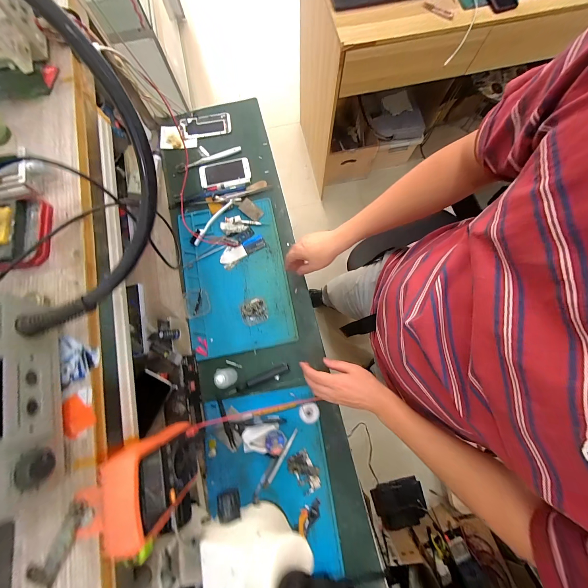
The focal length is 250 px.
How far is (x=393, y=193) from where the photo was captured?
404mm

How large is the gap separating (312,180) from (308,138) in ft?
0.756

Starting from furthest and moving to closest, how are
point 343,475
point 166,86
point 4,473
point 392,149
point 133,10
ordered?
point 392,149 → point 166,86 → point 133,10 → point 343,475 → point 4,473

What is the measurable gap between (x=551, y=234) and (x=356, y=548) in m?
0.621

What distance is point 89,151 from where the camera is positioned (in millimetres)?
368

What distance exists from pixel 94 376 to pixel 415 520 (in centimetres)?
137.1

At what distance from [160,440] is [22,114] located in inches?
20.17

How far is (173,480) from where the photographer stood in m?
0.319

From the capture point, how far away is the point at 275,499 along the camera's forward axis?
0.501 metres

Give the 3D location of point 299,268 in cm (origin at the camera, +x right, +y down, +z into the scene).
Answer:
(1.1, -5.4, 53.1)

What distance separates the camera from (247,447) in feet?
1.714

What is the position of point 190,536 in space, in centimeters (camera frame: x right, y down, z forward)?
(-15.6, 36.6, 38.0)

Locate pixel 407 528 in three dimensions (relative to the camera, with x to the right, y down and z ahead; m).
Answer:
(0.472, 0.980, 1.051)

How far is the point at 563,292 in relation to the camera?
0.184m

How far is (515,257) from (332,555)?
0.611m

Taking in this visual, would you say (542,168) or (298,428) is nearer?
(542,168)

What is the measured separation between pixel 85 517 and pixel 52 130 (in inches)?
19.85

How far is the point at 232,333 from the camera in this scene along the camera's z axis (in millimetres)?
595

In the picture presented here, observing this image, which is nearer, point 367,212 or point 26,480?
point 26,480

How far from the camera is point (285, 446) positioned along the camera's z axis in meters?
0.530

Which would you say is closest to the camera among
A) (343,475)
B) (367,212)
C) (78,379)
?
(78,379)

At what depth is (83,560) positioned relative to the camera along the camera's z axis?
0.823 ft

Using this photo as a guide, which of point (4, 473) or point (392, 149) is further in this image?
point (392, 149)
